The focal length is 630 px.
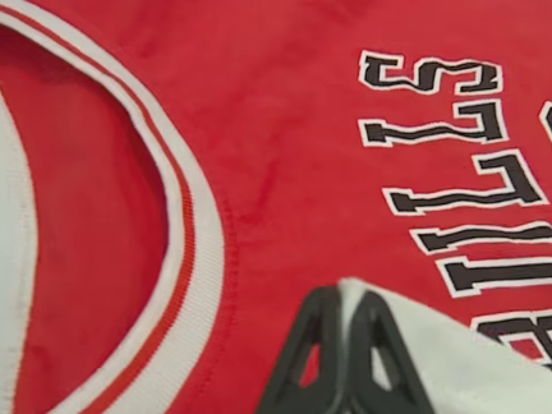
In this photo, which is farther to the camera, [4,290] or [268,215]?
[268,215]

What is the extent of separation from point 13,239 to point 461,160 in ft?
0.459

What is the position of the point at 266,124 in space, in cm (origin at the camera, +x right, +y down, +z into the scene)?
(-0.2, -2.4, 19.4)

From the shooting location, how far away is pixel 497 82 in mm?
243

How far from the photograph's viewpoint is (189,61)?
19.8cm

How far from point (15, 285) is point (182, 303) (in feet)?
0.121

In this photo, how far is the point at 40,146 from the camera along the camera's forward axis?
16.8 cm

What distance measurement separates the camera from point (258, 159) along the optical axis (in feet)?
0.607

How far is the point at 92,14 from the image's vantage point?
0.191 m

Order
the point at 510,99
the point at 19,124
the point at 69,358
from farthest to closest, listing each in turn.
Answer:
1. the point at 510,99
2. the point at 19,124
3. the point at 69,358

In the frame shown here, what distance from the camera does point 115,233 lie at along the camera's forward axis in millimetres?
158

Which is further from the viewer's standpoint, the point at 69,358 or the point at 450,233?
the point at 450,233

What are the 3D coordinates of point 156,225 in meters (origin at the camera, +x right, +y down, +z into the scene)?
(-0.030, 0.005, 0.165)

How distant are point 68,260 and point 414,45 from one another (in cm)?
15.8

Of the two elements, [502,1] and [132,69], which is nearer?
[132,69]

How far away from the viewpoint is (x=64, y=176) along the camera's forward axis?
163 mm

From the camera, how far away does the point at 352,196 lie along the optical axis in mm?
189

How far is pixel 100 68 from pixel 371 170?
0.275 feet

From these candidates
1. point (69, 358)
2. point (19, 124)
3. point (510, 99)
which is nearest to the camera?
point (69, 358)

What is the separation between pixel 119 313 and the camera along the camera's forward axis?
0.146m

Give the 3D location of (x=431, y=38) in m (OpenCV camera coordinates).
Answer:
(0.061, -0.066, 0.251)

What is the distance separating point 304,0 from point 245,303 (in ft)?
0.410

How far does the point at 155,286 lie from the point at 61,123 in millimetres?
54
